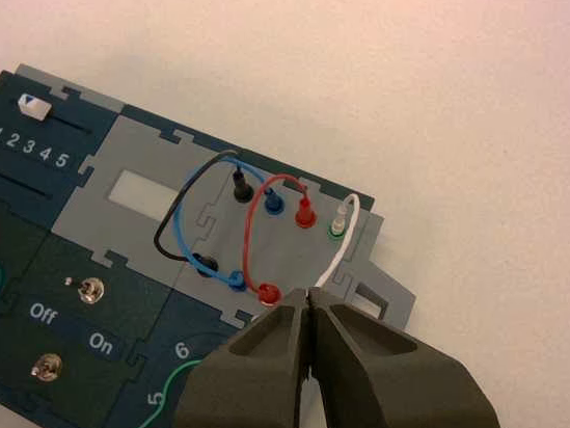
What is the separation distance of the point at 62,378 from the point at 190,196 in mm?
141

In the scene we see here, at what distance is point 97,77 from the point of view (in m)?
0.44

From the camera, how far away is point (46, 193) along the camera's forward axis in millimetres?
308

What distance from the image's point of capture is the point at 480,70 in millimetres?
423

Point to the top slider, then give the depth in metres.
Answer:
(35,105), 0.318 metres

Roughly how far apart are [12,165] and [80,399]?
174 millimetres

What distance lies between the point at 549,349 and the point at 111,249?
33.5cm

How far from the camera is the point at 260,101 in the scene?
424mm

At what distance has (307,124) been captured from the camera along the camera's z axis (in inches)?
16.29

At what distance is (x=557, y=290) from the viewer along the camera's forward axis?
0.35 metres

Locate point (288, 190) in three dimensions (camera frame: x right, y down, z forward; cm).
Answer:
(0.2, -1.6, 30.0)

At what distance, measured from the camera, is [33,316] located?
28.2 cm

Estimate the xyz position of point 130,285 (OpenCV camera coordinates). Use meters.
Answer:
(-0.101, 0.047, 0.285)

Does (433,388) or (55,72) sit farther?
(55,72)

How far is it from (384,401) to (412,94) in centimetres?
39.1

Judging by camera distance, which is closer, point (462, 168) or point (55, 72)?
point (462, 168)

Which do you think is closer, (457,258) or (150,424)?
(150,424)

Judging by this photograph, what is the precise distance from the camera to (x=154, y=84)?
435 millimetres
